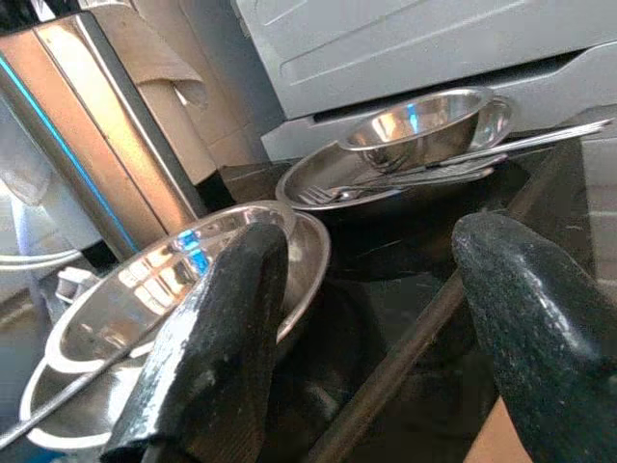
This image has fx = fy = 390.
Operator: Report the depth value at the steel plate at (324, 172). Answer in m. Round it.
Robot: 0.37 m.
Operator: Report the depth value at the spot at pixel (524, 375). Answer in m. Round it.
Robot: 0.07 m.
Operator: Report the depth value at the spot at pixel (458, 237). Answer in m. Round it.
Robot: 0.09 m.
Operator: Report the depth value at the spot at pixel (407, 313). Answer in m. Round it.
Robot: 0.20 m.
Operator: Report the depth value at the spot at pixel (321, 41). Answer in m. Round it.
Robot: 0.47 m.
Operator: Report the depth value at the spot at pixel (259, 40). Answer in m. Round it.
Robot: 0.54 m.
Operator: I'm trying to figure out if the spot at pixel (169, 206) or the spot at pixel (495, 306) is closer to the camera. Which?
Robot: The spot at pixel (495, 306).
